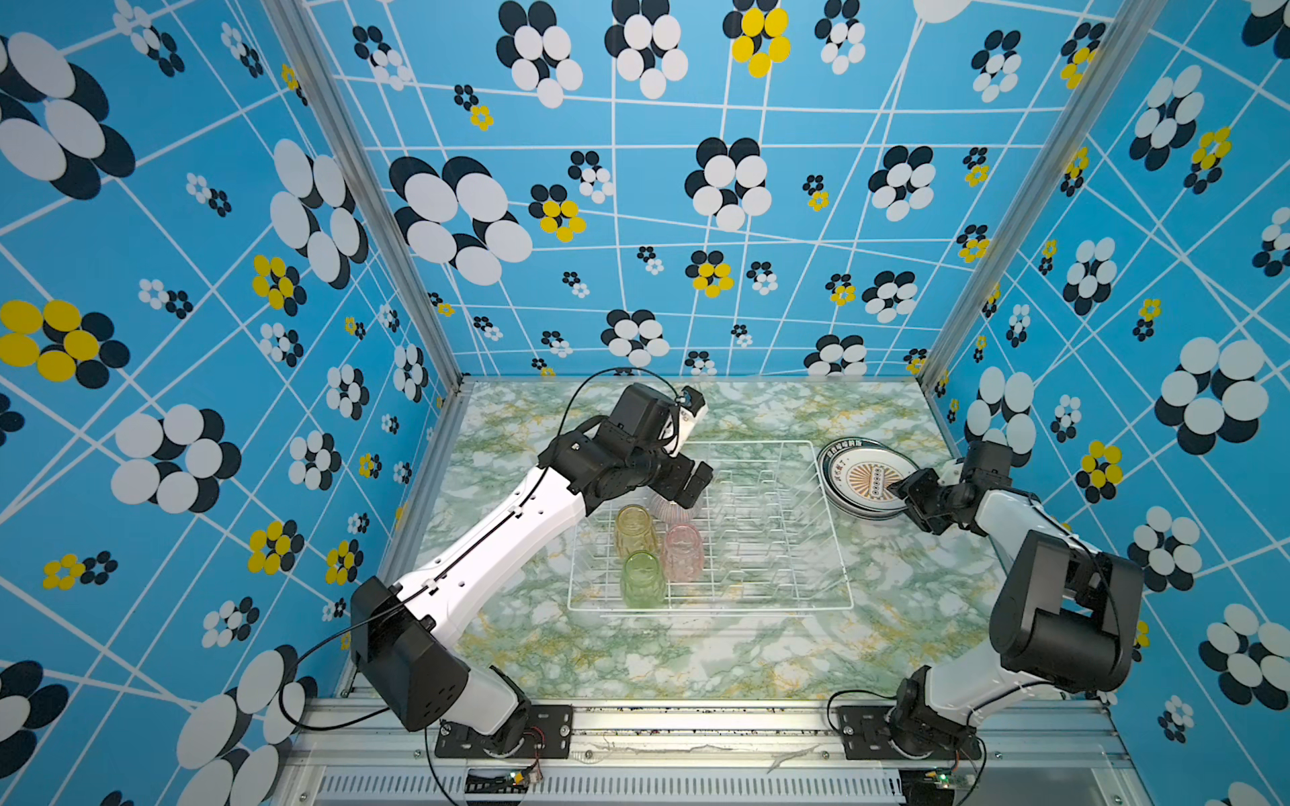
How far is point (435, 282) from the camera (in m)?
1.050
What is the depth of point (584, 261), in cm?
102.4
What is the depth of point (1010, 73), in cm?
76.8
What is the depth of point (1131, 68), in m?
0.725
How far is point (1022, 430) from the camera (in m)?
0.945
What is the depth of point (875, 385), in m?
1.213
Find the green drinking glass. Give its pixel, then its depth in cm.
(644, 586), 79.1 cm
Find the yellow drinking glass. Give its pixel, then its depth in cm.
(635, 530), 84.3 cm
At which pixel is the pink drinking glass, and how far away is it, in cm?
(683, 552), 82.9 cm
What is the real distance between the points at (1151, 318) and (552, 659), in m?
1.034
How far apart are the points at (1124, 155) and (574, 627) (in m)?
1.131
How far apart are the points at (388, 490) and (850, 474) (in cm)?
96.6
